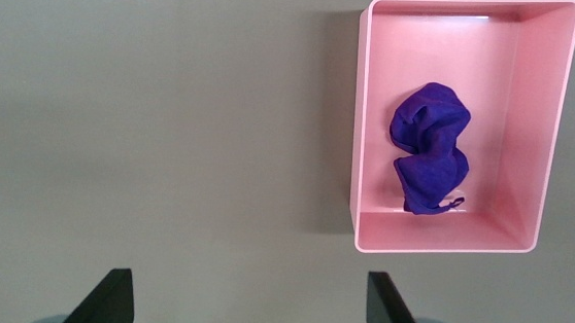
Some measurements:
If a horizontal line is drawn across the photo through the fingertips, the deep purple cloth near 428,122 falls above it.
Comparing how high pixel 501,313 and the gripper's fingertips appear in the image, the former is lower.
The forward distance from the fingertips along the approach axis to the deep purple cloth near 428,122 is 37.7cm.
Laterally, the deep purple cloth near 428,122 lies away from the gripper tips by 21.3cm to the right.
